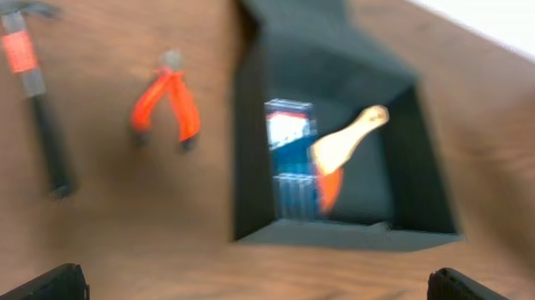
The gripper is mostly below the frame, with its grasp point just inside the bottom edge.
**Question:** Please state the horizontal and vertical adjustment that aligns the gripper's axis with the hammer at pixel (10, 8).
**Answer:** Move the gripper 20.9 centimetres to the left and 6.0 centimetres up.

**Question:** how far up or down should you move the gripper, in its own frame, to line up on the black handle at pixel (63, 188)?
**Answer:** Go 5.6 centimetres down.

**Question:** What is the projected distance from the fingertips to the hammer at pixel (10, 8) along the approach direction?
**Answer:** 24.7 centimetres more.

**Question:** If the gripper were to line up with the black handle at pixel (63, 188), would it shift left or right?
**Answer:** Looks like left.

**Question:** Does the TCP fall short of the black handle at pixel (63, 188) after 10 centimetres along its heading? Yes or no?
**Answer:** Yes.

